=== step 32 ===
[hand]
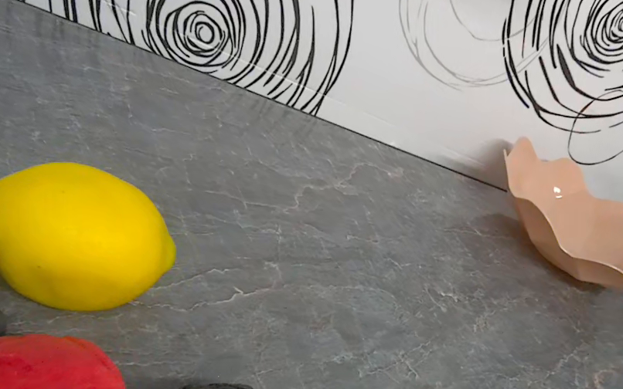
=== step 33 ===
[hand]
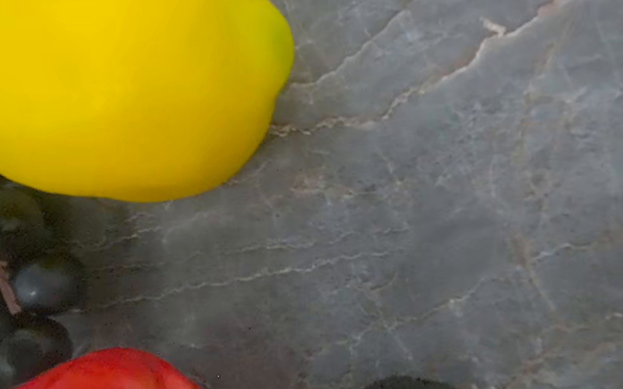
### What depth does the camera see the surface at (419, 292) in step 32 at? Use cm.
Roughly 43.0 centimeters from the viewpoint.

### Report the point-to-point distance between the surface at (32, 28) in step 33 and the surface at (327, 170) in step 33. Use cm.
About 7.4 centimeters apart.

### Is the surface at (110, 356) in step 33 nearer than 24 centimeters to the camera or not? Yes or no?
yes

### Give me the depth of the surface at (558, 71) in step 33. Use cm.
About 13.1 centimeters from the camera.

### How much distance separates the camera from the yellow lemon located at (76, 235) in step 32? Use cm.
It's 26.3 centimeters away.

